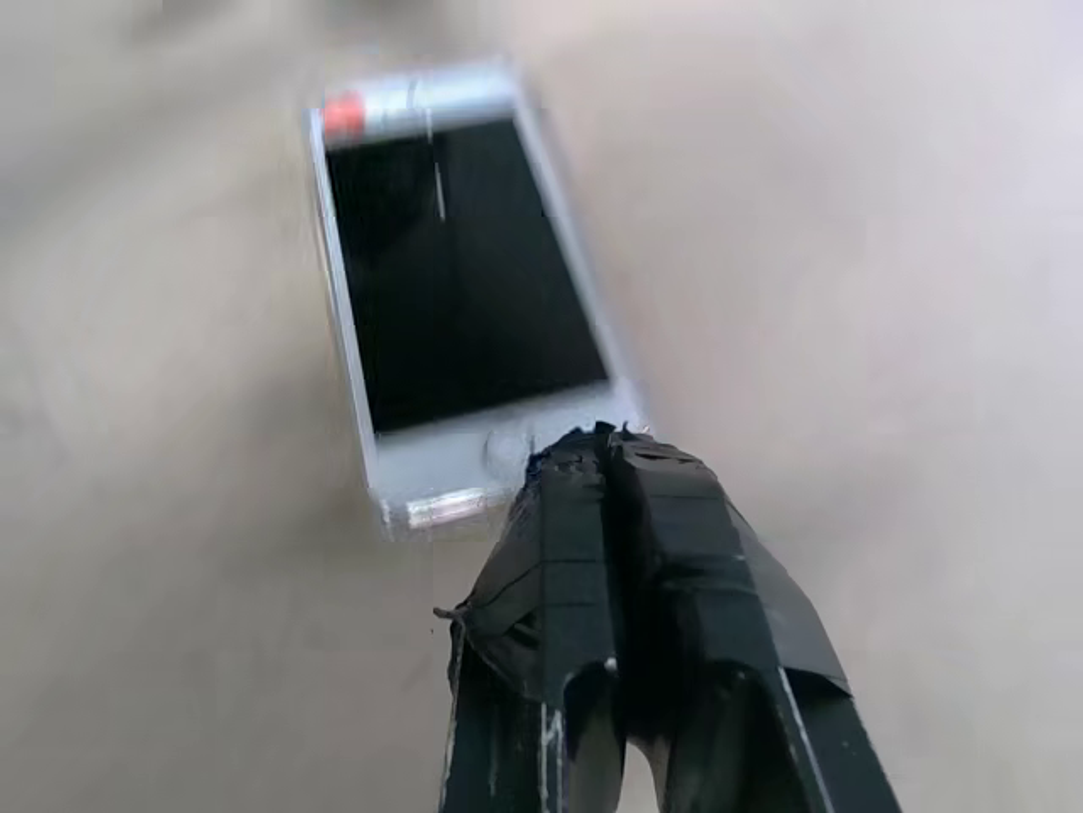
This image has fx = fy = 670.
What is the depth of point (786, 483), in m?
0.138
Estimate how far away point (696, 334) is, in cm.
15.2
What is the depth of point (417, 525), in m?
0.134
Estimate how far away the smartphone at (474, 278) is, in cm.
15.6
